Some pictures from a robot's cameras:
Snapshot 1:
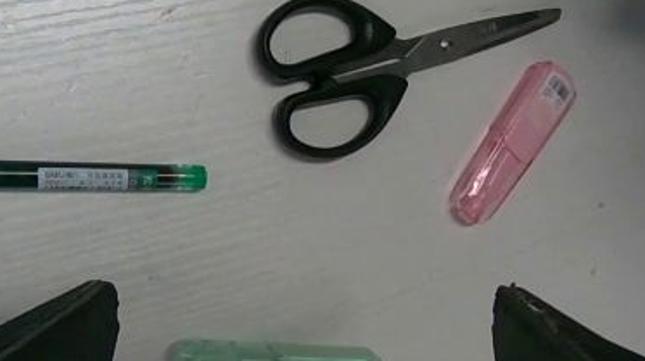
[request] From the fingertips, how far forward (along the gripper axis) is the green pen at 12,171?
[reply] The green pen at 12,171 is 7.4 centimeters ahead.
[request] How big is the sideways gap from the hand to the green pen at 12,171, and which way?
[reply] Around 10.0 centimeters left.
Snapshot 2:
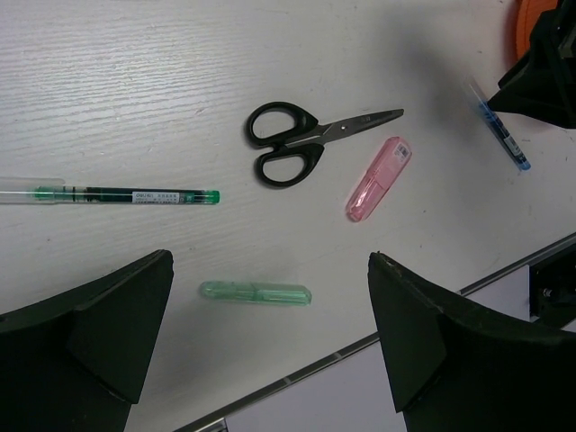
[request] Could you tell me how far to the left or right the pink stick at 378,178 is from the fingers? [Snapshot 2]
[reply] Roughly 8.9 centimeters right for the pink stick at 378,178.
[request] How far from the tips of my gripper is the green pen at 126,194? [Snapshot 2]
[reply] 12.8 centimeters, roughly.
